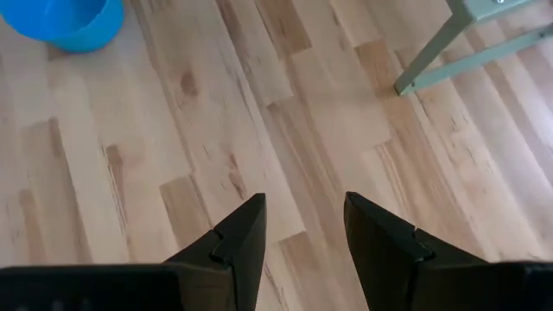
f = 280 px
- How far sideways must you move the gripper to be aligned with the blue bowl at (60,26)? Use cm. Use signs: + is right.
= -28.1
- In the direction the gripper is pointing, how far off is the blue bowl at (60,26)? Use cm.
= 27.7
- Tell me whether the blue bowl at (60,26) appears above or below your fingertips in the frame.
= above
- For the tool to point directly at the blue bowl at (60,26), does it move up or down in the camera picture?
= up
